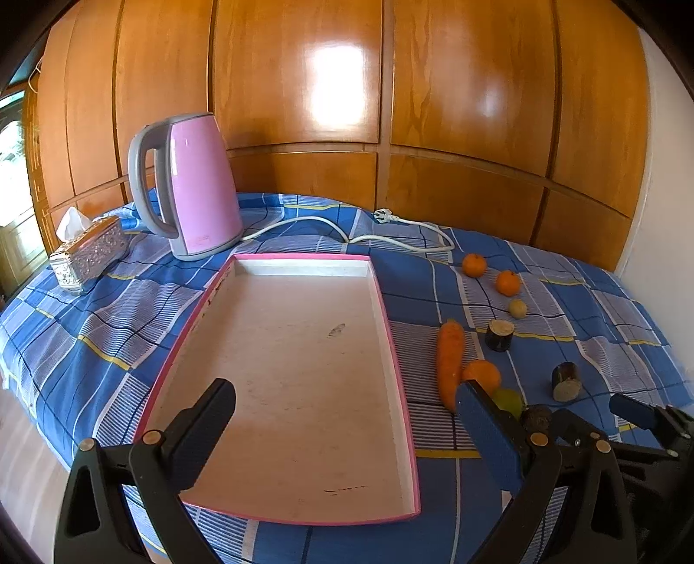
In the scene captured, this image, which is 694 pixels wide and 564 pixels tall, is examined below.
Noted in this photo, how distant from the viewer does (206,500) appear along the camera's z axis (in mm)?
123

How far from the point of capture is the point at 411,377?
0.227m

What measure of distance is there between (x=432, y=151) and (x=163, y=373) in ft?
1.838

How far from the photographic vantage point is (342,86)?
1.291ft

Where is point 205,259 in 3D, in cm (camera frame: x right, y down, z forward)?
(-22.5, -6.9, 38.6)

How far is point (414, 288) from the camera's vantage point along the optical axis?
343 millimetres

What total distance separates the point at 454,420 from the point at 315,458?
0.113 meters

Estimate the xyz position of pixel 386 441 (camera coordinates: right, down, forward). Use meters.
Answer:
(0.031, 0.101, 0.174)

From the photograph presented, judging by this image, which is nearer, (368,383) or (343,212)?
(368,383)

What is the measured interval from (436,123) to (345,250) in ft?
1.075

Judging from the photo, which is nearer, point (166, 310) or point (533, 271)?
point (166, 310)

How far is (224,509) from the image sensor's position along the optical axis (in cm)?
12.1

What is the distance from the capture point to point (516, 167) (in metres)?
0.428

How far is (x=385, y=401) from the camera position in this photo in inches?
7.97

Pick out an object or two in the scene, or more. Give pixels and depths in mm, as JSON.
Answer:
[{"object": "pink tray", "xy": [303, 347], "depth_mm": 248}]

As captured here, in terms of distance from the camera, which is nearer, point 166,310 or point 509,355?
point 509,355

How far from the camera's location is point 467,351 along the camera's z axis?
10.01 inches

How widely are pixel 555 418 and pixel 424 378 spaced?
0.404 feet
